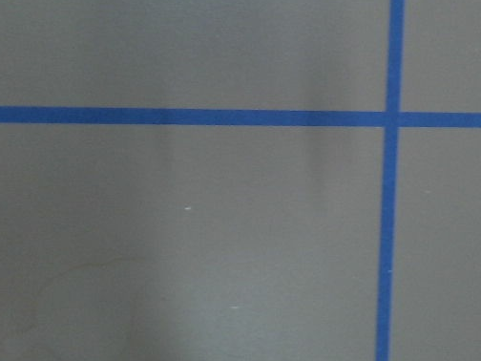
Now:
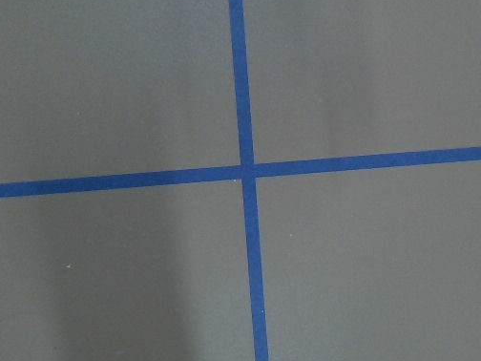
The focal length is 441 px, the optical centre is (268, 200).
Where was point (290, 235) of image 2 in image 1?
[428, 193]
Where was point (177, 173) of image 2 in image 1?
[317, 114]
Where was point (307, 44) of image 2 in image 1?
out of view
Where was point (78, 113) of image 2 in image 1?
[214, 35]
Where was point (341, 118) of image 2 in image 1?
out of view
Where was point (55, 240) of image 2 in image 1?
[175, 177]
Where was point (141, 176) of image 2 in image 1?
[277, 113]
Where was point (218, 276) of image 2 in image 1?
[347, 231]
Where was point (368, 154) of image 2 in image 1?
out of view
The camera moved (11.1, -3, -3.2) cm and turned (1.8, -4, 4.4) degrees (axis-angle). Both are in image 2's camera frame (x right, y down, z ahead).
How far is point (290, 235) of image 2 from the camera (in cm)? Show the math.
Same point in image 1: (428, 193)
Lens distortion: small
Without the rotation = (428, 193) rotated by (-1.8, 4, -4.4) degrees = (463, 193)
Disparity in x = 463 − 290 = 173 px
Pixels from centre = 463 − 268 = 195 px
Depth = (focal length × move right − pixels from centre × move ahead) ÷ disparity = (441 × 11.1 − 195 × (-3.2)) ÷ 173 = (4895.1 − (-624)) ÷ 173 = 5519.1 ÷ 173 = 31.9 cm
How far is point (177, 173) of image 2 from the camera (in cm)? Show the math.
Same point in image 1: (317, 114)
Lens distortion: small
Without the rotation = (317, 114) rotated by (-1.8, 4, -4.4) degrees = (342, 123)
Disparity in x = 342 − 177 = 165 px
Pixels from centre = 342 − 268 = 74 px
Depth = (focal length × move right − pixels from centre × move ahead) ÷ disparity = (441 × 11.1 − 74 × (-3.2)) ÷ 165 = (4895.1 − (-236.8)) ÷ 165 = 5131.9 ÷ 165 = 31.1 cm
